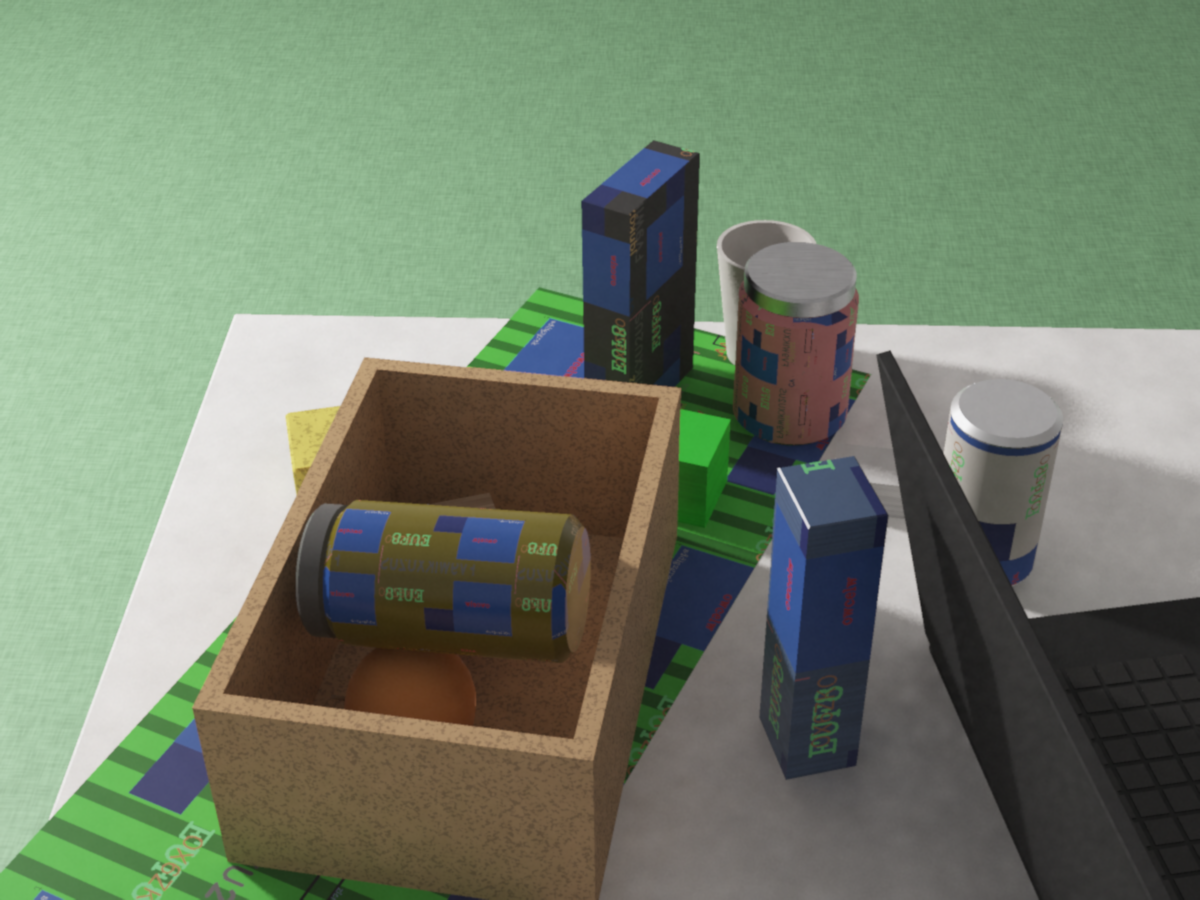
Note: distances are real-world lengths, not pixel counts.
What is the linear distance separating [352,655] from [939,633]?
34.7 centimetres

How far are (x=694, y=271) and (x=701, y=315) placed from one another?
1.253m

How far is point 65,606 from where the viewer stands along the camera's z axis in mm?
1991

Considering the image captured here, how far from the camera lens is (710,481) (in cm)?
110.5

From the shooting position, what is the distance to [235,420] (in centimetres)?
121.4

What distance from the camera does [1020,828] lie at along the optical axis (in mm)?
882

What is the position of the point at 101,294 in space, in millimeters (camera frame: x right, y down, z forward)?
(-733, -228, 2506)

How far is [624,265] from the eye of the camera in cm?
111.0

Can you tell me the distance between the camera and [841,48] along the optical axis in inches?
122.97

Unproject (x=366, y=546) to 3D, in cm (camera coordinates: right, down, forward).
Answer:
(-12.1, 5.0, 88.6)

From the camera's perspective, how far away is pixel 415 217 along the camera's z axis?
8.758ft

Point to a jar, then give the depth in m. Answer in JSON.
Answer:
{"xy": [445, 579], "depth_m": 0.875}

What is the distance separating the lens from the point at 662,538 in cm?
102.3

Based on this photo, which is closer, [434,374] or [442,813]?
[442,813]

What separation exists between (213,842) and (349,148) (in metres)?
2.062

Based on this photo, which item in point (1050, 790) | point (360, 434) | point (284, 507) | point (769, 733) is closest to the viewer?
point (1050, 790)

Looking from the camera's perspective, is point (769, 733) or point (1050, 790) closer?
point (1050, 790)

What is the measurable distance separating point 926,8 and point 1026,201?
28.45 inches
